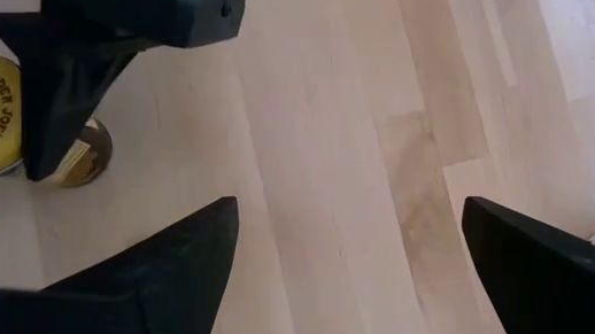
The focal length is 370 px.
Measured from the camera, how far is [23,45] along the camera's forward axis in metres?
0.118

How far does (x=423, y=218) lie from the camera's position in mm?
285

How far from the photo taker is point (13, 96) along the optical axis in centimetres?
14.5

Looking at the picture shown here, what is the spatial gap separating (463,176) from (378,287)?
0.111 meters

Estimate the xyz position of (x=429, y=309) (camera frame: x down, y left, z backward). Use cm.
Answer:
(10.7, -9.9, -27.9)

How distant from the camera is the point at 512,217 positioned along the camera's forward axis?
0.287 feet

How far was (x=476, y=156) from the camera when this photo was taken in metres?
0.298

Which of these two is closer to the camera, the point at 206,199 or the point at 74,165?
the point at 74,165

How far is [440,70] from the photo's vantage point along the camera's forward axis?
0.300 meters

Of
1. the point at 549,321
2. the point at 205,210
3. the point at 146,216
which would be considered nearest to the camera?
the point at 549,321

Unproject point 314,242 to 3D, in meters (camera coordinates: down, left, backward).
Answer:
(0.054, -0.012, -0.268)

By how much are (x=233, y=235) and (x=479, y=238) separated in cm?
6.8

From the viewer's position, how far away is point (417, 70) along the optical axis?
296 mm

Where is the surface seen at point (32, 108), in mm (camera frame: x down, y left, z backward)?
(-21, 94, -137)

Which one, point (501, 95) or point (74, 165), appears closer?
point (74, 165)

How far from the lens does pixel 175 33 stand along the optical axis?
0.336 ft

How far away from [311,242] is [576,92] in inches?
10.89

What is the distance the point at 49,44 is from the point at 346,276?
222 millimetres

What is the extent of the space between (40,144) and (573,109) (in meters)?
0.390

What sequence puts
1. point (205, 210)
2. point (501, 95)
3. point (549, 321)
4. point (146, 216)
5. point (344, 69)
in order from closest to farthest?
point (549, 321) < point (205, 210) < point (146, 216) < point (344, 69) < point (501, 95)

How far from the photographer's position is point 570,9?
0.330 metres

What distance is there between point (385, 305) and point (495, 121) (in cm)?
17.6

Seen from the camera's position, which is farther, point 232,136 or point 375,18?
point 375,18
